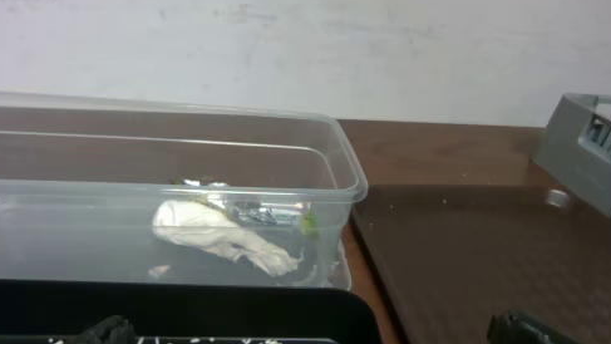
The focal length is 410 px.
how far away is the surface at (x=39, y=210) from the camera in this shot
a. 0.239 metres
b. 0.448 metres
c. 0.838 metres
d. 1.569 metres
a
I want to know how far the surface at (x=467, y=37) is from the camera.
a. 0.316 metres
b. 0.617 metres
b
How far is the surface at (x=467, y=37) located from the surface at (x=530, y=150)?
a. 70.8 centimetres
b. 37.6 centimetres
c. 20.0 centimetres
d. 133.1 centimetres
c
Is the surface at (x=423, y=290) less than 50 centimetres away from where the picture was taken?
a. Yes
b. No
a
